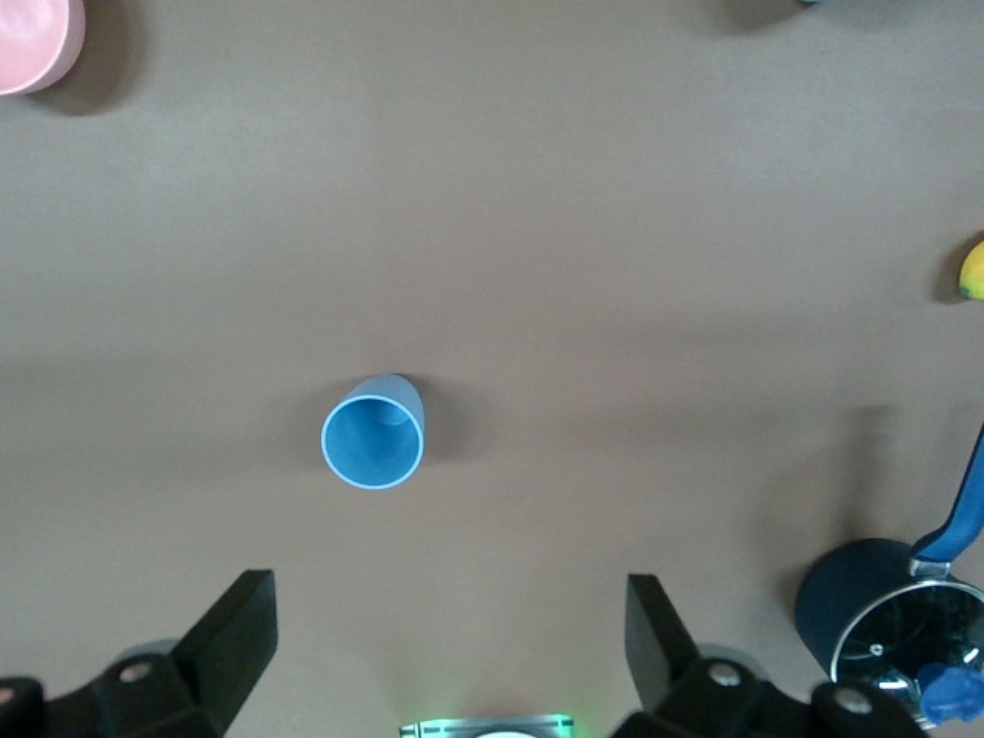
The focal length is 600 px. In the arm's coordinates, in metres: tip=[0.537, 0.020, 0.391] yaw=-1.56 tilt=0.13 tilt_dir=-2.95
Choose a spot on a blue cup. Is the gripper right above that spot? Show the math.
Blue cup: pixel (374, 431)
Spot straight below the gripper: (469, 332)
Gap right in the picture ~ -0.089 m
Gap up in the picture ~ -0.088 m
Picture right, in the arm's axes = (cos(yaw), sin(yaw)) = (cos(-1.56), sin(-1.56)) = (0.011, -1.000)
Picture up, in the arm's axes = (-sin(yaw), cos(yaw)) = (1.000, 0.011)
Move = gap right * picture right + gap up * picture up = -0.089 * (0.011, -1.000) + (-0.088) * (1.000, 0.011) = (-0.089, 0.088) m
Target = tip + move = (0.537, 0.020) + (-0.089, 0.088) = (0.448, 0.108) m
Distance to move = sqrt((-0.089)**2 + 0.088**2) = 0.125 m
Lined up (within 0.02 m)? 0.125 >= 0.02, so no
